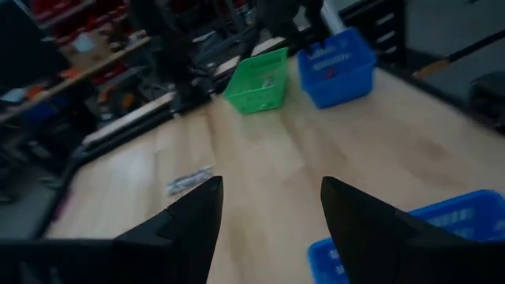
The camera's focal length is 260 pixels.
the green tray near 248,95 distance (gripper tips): 39.3 cm
